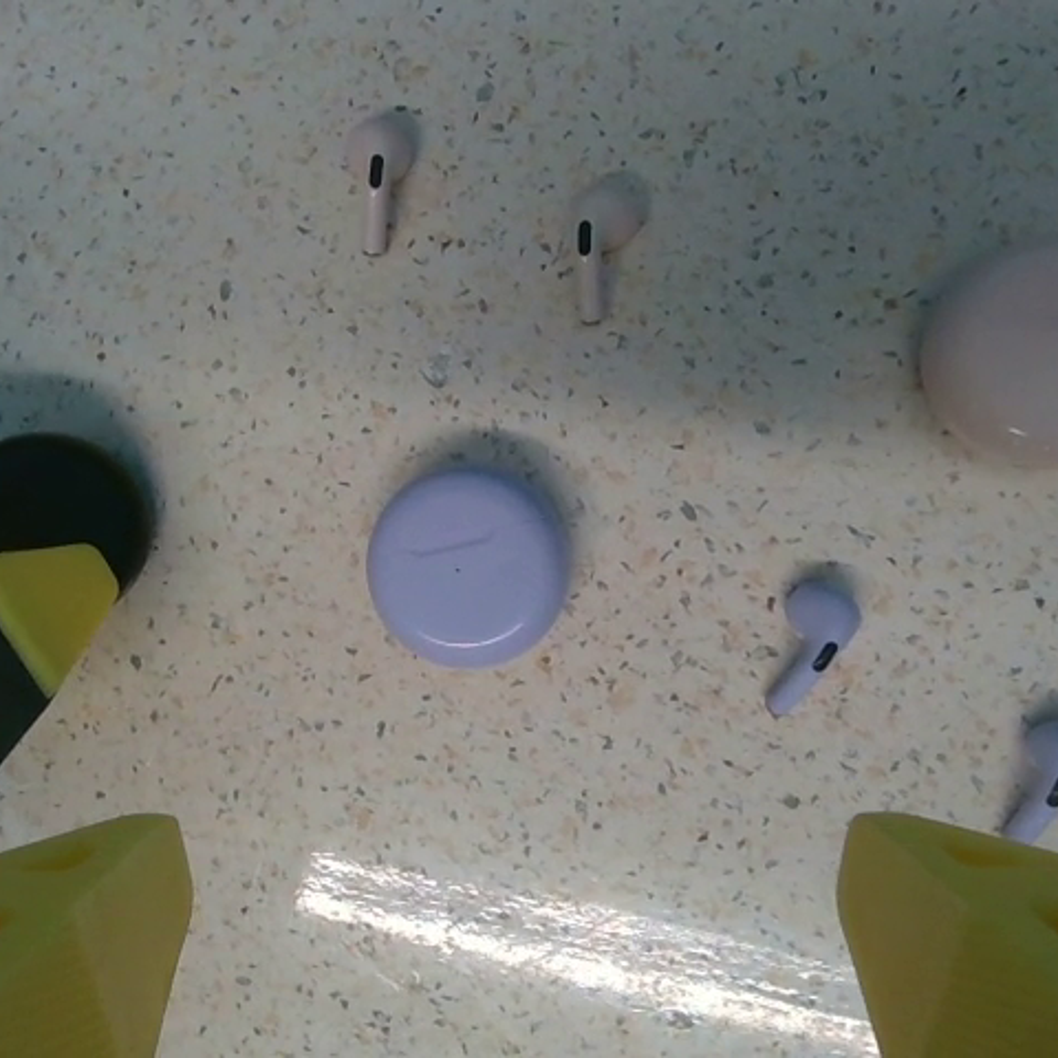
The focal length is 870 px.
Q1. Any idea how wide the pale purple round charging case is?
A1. approximately 0.048m

